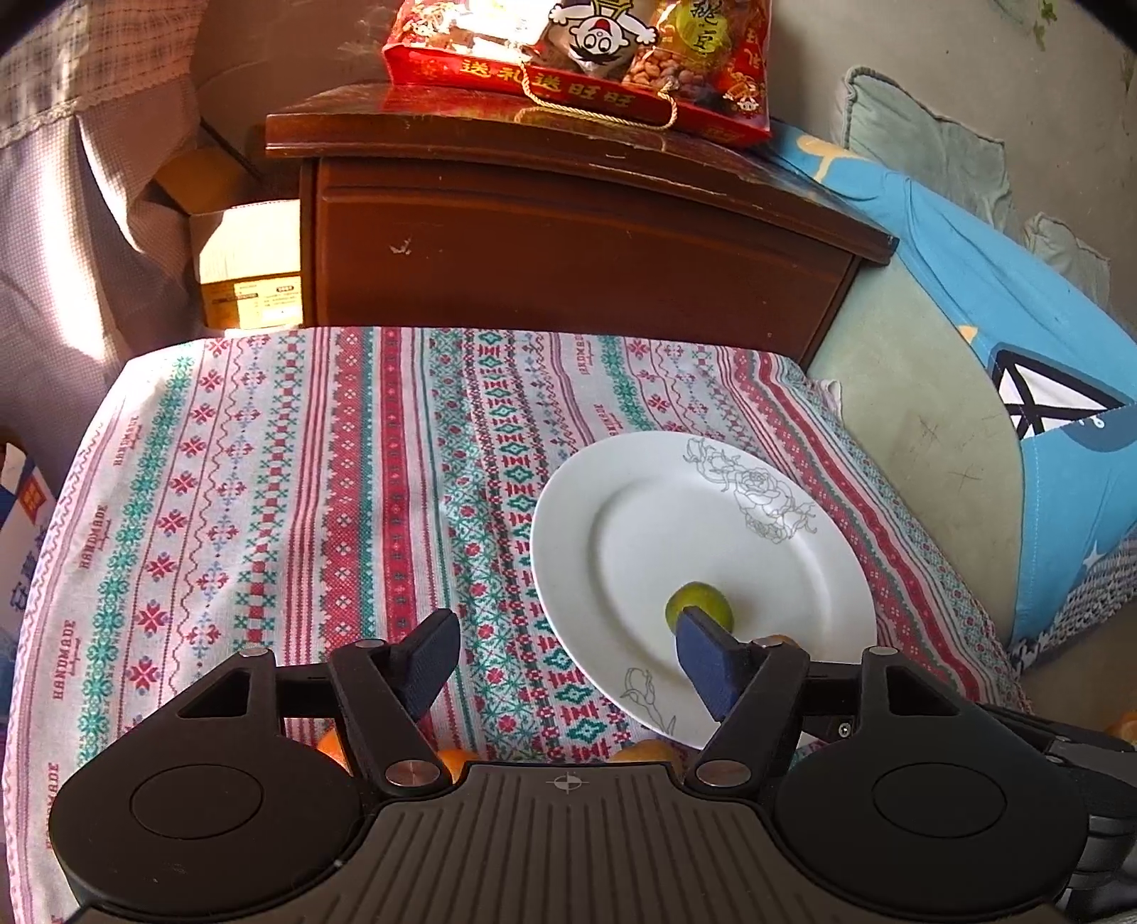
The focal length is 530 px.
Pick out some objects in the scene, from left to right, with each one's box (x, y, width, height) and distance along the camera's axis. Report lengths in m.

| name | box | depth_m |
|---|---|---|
| cardboard box | [190, 199, 113, 131] | 0.396 |
| brown wooden cabinet | [266, 85, 629, 277] | 0.305 |
| white plate | [532, 431, 344, 317] | 0.292 |
| orange fruit | [608, 739, 76, 41] | 0.188 |

